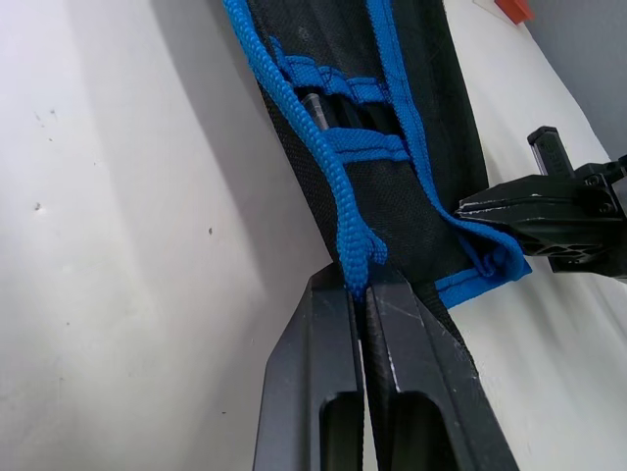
Would you say the surface at (469, 128) sits under 40 cm away from the camera?
yep
Verify: the surface at (205, 129) has smaller depth from the camera than the surface at (339, 204).
nope
Which is farther from the spot the photo was taken from, the surface at (135, 340) or the surface at (230, 134)?
surface at (230, 134)
Measure the surface at (339, 204) to the surface at (230, 134), straight line. (in cm) A rough figure will do. Number only.
5
Which one's nearer, the surface at (292, 382) or the surface at (200, 303)?
surface at (292, 382)
